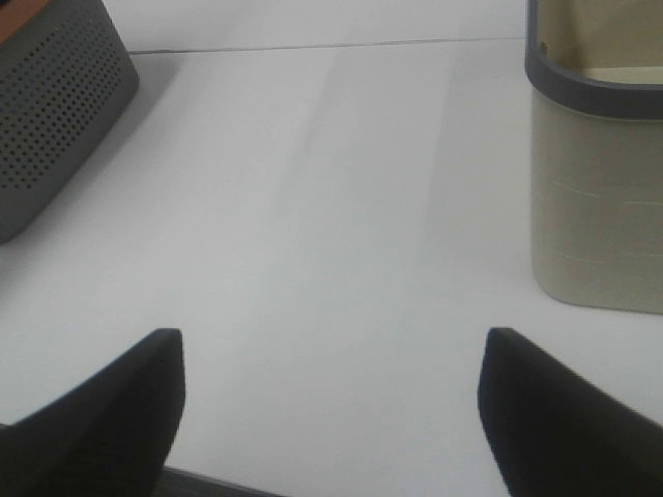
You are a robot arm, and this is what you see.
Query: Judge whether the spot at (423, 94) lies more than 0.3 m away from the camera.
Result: yes
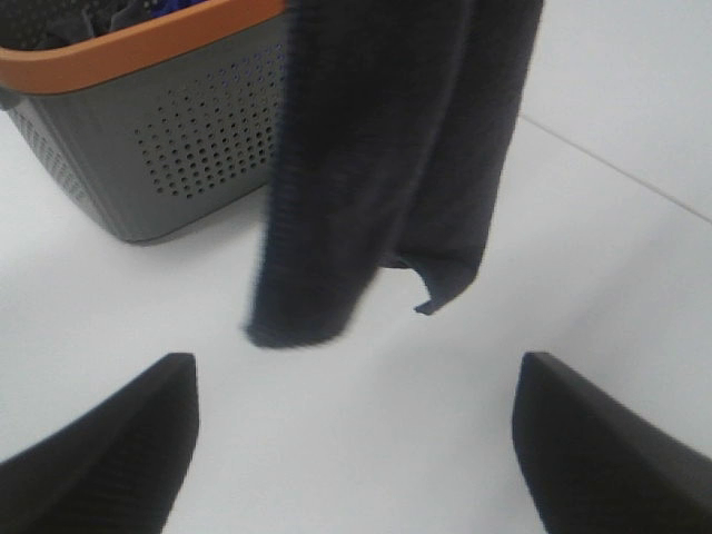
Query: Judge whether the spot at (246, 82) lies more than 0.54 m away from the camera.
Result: no
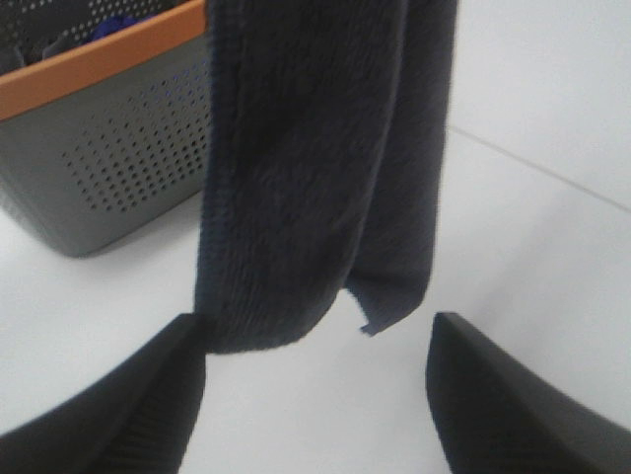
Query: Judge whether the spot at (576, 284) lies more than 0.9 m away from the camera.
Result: no
